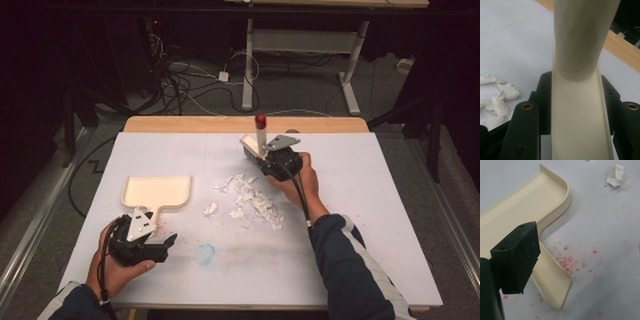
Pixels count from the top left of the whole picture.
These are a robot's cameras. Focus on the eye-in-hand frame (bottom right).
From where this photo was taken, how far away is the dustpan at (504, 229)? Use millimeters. Around 202 millimeters
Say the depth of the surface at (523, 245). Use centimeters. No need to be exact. Around 9 centimeters
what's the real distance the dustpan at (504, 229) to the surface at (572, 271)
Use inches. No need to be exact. Around 4 inches
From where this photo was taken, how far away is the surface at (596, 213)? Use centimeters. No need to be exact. Around 17 centimeters
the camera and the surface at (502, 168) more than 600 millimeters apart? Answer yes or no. No
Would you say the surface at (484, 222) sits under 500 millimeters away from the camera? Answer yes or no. Yes
